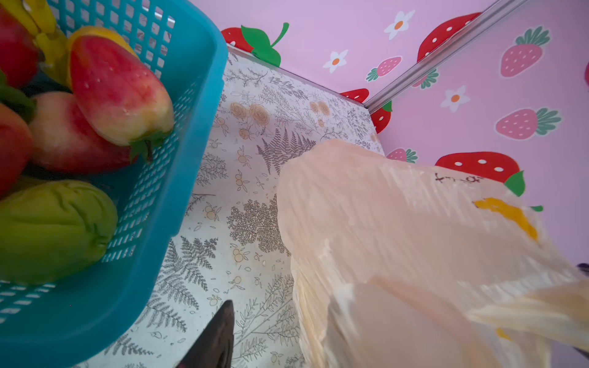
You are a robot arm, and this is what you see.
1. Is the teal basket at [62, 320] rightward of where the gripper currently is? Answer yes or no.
No.
